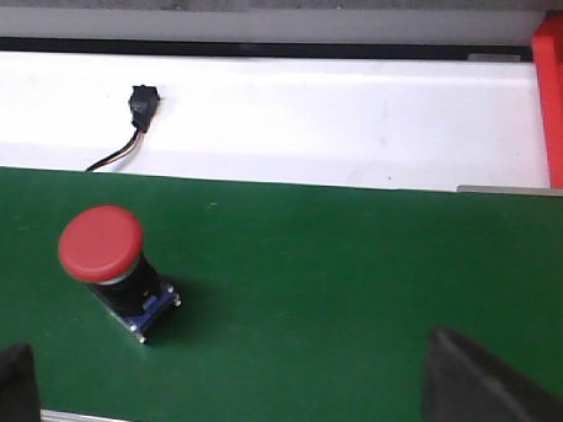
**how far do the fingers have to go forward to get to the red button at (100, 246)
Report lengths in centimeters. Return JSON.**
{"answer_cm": 13.1}

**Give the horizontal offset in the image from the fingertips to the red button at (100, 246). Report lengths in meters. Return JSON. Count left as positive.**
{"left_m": 0.055}

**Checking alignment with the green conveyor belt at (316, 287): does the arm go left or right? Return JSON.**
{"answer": "right"}

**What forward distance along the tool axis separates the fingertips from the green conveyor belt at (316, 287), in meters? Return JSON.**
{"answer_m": 0.189}

